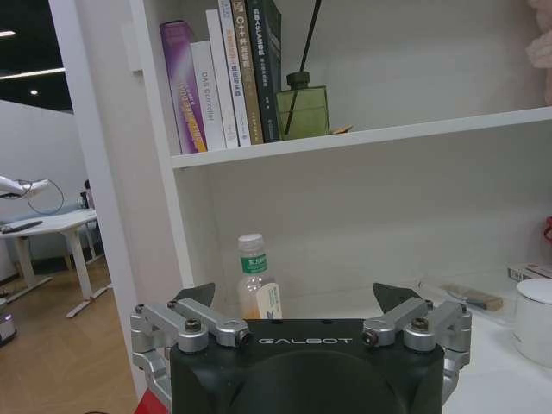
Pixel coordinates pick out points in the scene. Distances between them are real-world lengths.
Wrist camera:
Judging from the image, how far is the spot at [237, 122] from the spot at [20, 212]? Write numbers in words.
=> Three hundred seventy-four centimetres.
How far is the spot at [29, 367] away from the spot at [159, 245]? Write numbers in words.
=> One hundred ninety-seven centimetres.
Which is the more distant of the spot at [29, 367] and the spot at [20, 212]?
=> The spot at [20, 212].
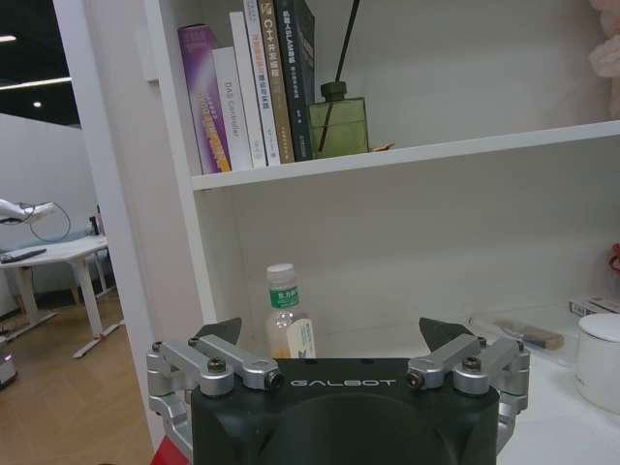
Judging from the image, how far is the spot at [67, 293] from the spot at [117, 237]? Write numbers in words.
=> Three hundred ninety-two centimetres.
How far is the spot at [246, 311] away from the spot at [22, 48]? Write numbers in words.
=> Five hundred sixty-one centimetres.
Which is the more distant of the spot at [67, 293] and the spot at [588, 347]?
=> The spot at [67, 293].
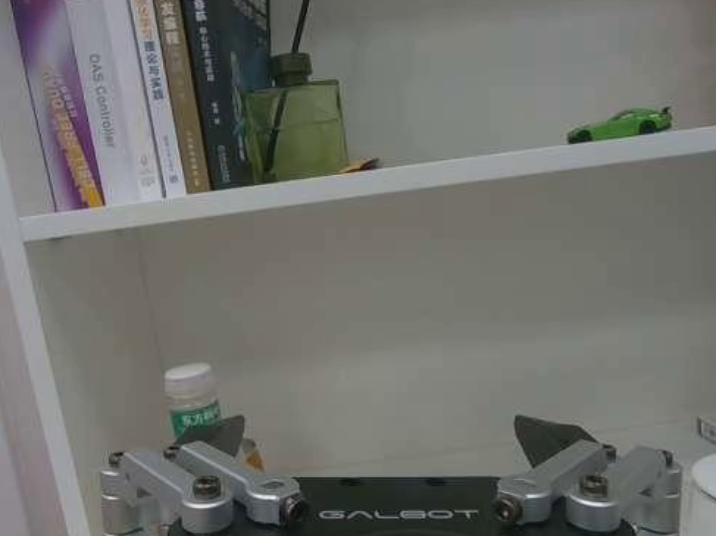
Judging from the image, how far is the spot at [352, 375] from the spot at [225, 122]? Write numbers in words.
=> Thirty-five centimetres.
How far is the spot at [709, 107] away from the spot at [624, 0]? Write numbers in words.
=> Sixteen centimetres.
